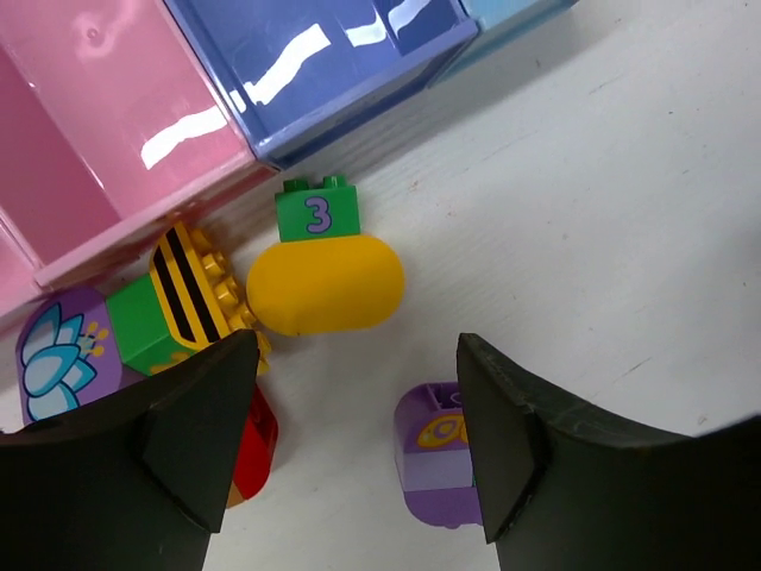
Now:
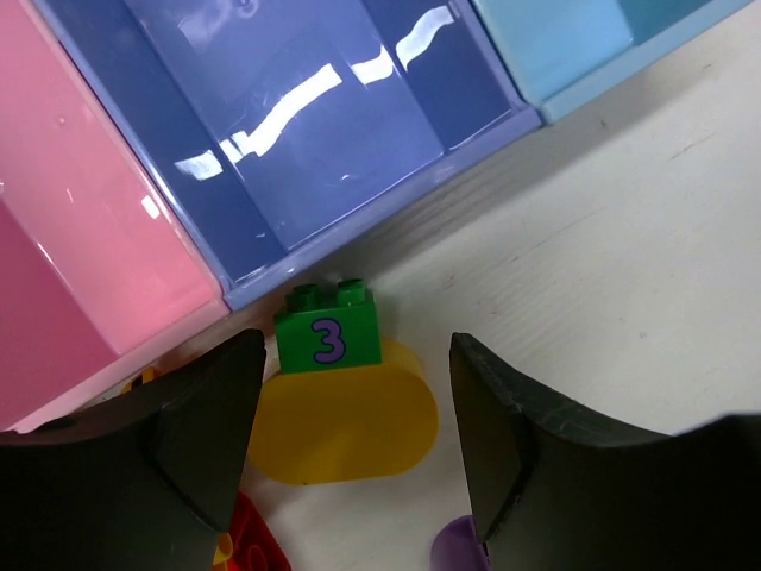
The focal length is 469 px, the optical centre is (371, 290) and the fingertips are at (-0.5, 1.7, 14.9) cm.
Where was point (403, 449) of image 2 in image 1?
[376, 305]
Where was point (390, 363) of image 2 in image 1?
[367, 234]
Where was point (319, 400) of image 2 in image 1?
[309, 263]
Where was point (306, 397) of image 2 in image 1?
[299, 261]
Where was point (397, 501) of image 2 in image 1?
[368, 353]
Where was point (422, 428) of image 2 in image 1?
[391, 288]
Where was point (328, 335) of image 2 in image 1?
[318, 210]
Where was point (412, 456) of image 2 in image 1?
[382, 311]
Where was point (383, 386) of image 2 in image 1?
[361, 253]
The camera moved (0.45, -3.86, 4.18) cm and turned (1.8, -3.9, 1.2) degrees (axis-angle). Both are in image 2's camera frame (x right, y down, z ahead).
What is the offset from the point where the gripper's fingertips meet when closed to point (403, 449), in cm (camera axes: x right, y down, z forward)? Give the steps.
Match in image 1: (376, 305)
Lens distortion: small
Corrected for the turn = (376, 305) rotated by (-1.8, 3.9, -1.2) degrees = (409, 319)
Shift in y = 319 - 449 = -130 px
Pixels from centre = 319 - 290 = 29 px
Depth = (focal length * move down - pixels from centre * move ahead) / shift = (469 * (-3.86) - 29 * 4.18) / (-130) = (-1810.34 - 121.22) / (-130) = -1931.56 / (-130) = 14.9 cm
Right of the camera = (x - centre x) * depth / focal length = (403 - 371) * 14.9 / 469 = 1.0 cm
Down from the camera = (y - centre y) * depth / focal length = (449 - 290) * 14.9 / 469 = 5.1 cm
Offset = (right, down, depth) - fingertips = (1.0, 5.1, 14.9) - (-0.5, 1.7, 14.9) = (1.5, 3.4, 0.0) cm
Would closing now pinch that exact spot? no
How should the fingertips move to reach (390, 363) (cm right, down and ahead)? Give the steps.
Match in image 1: (367, 234)
Lens distortion: small
Corrected for the turn = (367, 234) rotated by (-1.8, 3.9, -1.2) degrees = (398, 249)
Shift in y = 249 - 363 = -114 px
Pixels from centre = 249 - 290 = -41 px
Depth = (focal length * move down - pixels from centre * move ahead) / shift = (469 * (-3.86) - (-41) * 4.18) / (-114) = (-1810.34 - (-171.38)) / (-114) = -1638.96 / (-114) = 14.4 cm
Right of the camera = (x - centre x) * depth / focal length = (390 - 371) * 14.4 / 469 = 0.6 cm
Down from the camera = (y - centre y) * depth / focal length = (363 - 290) * 14.4 / 469 = 2.2 cm
Offset = (right, down, depth) - fingertips = (0.6, 2.2, 14.4) - (-0.5, 1.7, 14.9) = (1.1, 0.5, -0.5) cm
Would closing now pinch that exact spot? yes
